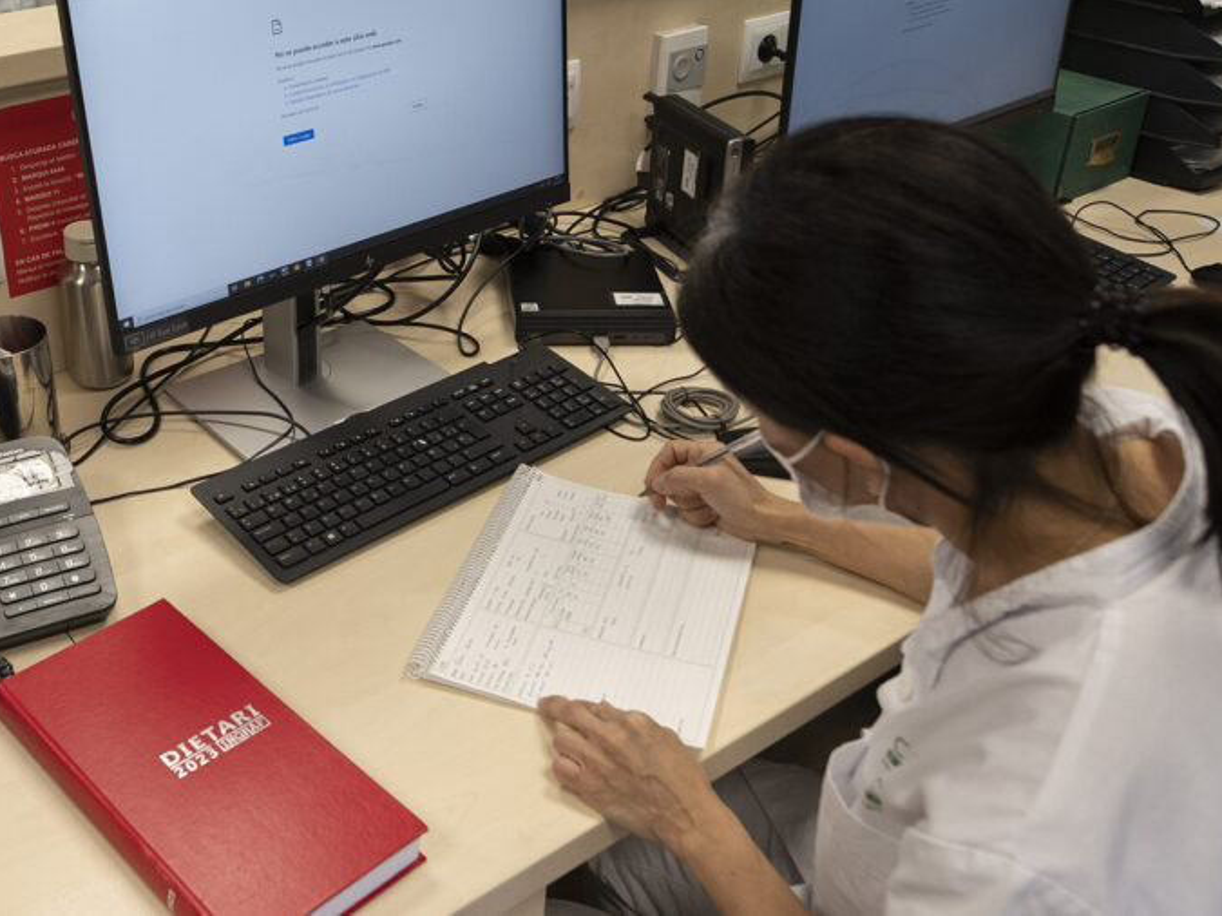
**Question:** Depth estimate for the black keyboard located at (402, 458), please.
**Answer:** 1.45 m.

**Question:** Does the spiral notebook have a width larger than 0.38 m?
**Answer:** No.

**Question:** Work out how far the spiral notebook located at (589, 605) is from the red diary book located at (207, 775).
**Answer:** 0.35 m.

